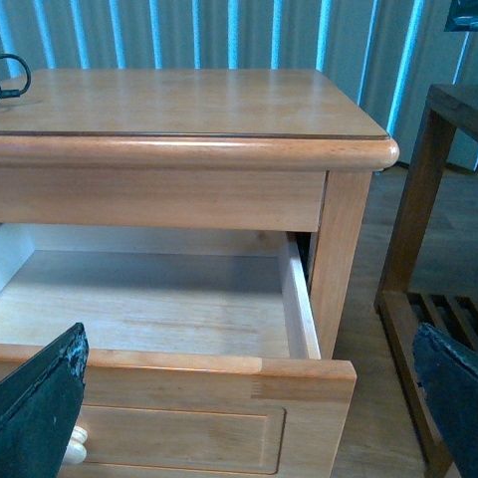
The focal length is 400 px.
Input: how far forward must the claw go to be level with the drawer at (208,380)
Output: 9.1cm.
Input: I want to touch the pale round knob at (76,452). How should I move, in my own frame?
Output: Left 9.8cm, down 18.2cm and forward 8.1cm.
Input: As viewed from the wrist camera, by how much is the drawer at (208,380) above or below the gripper's line?
Output: Down 12.3cm.
Input: Measure the sideways offset of the drawer at (208,380) from the jaws.
Output: Left 1.0cm.
